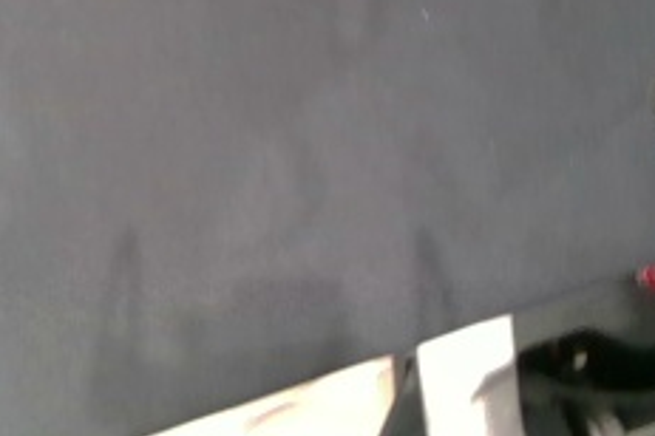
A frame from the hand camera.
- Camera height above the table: 34.2 centimetres
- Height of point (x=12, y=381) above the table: 0.0 centimetres
